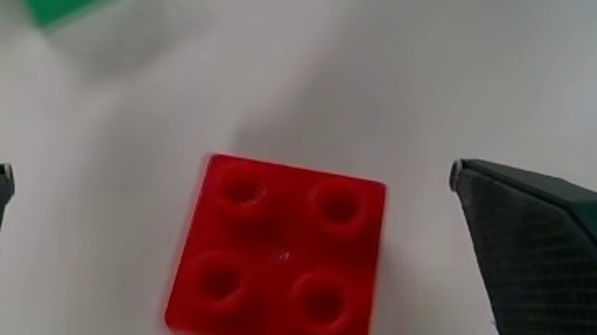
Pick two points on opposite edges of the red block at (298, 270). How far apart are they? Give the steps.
Physical span ≈ 3.0 cm
Edge pixels: (184, 243), (374, 289)
Span in the image = √((374 − 184)² + (289 − 243)²) = 195 px
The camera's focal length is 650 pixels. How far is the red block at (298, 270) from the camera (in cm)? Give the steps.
Depth = focal length × physical span / span in the image = 650 × 3.0 / 195 = 10.0 cm
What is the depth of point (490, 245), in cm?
9.4
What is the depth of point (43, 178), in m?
0.132
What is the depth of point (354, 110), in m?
0.132
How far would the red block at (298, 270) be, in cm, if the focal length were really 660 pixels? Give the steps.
Depth = focal length × physical span / span in the image = 660 × 3.0 / 195 = 10.2 cm
